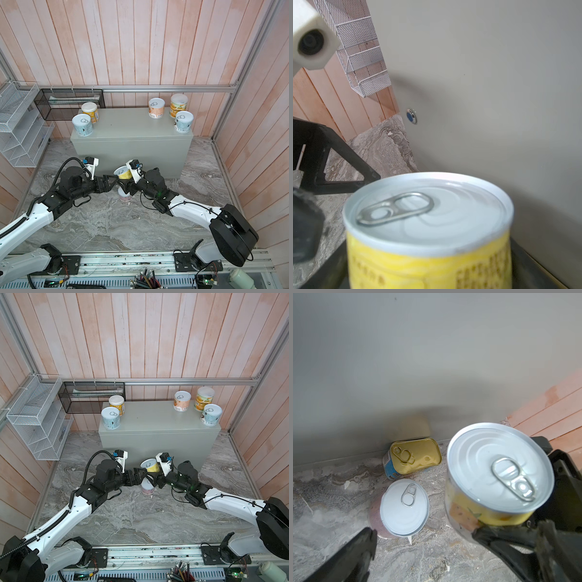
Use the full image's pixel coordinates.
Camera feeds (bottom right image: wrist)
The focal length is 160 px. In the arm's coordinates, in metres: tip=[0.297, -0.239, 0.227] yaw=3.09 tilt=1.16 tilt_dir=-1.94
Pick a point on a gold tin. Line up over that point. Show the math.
Gold tin: at (413, 455)
Spot straight below the gripper: (364, 550)
Gap right in the picture ~ 0.033 m
Gap up in the picture ~ 0.134 m
Picture right, in the arm's axes = (cos(yaw), sin(yaw)) = (cos(3.09), sin(3.09)) = (-0.999, 0.052)
Picture up, in the arm's axes = (-sin(yaw), cos(yaw)) = (-0.052, -0.999)
Move = gap right * picture right + gap up * picture up = 0.033 * (-0.999, 0.052) + 0.134 * (-0.052, -0.999) = (-0.040, -0.132) m
New position = tip + move = (0.297, -0.239) + (-0.040, -0.132) = (0.257, -0.371) m
Distance to move = sqrt((-0.040)**2 + (-0.132)**2) = 0.138 m
Lined up before moving (within 0.02 m)? 0.138 >= 0.02, so no
